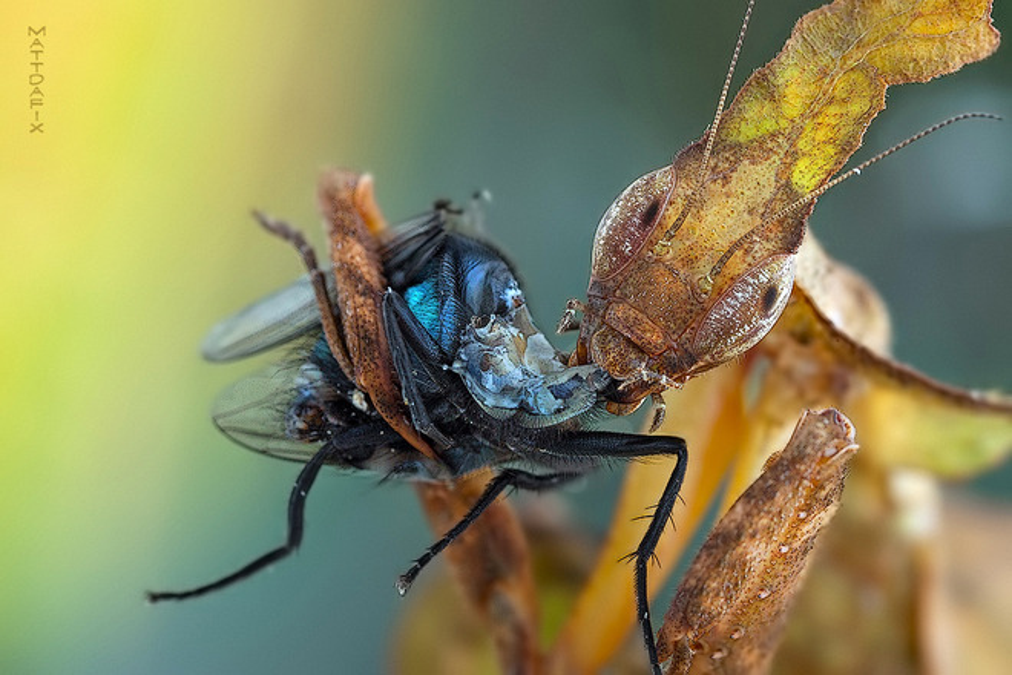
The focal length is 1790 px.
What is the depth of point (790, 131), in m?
0.037
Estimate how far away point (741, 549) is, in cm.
3.8
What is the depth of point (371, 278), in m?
0.040
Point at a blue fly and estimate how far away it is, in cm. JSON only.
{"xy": [442, 391], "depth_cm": 4.0}
